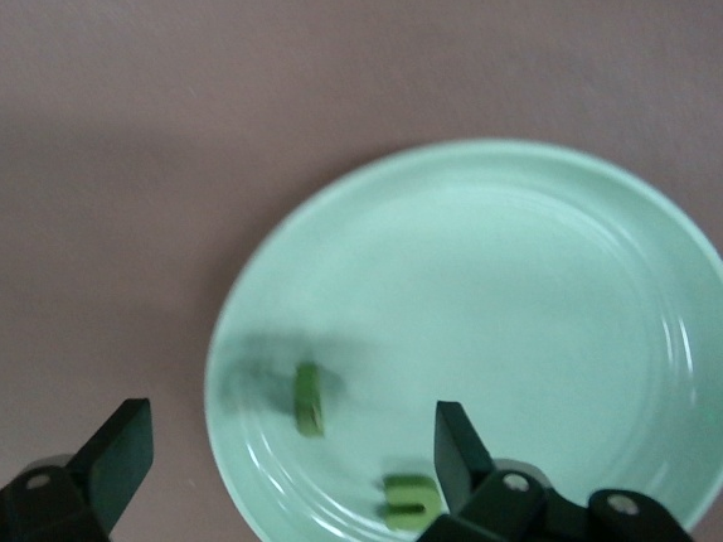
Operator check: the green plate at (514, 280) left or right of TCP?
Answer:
right
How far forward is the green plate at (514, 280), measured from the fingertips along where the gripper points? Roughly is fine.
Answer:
~3 cm
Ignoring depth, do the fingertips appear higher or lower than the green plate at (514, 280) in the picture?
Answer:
lower
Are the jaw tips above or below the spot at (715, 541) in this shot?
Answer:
above
